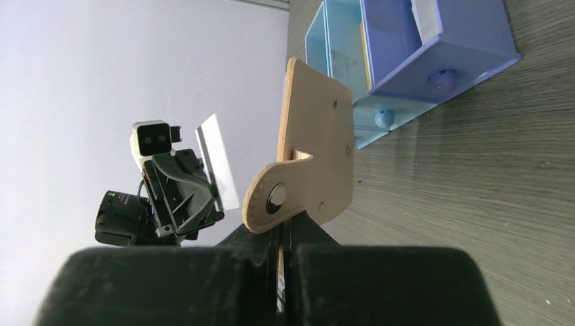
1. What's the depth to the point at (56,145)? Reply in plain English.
The depth is 70 centimeters.
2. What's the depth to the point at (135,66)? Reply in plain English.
The depth is 74 centimeters.
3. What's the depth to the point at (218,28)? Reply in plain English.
The depth is 79 centimeters.
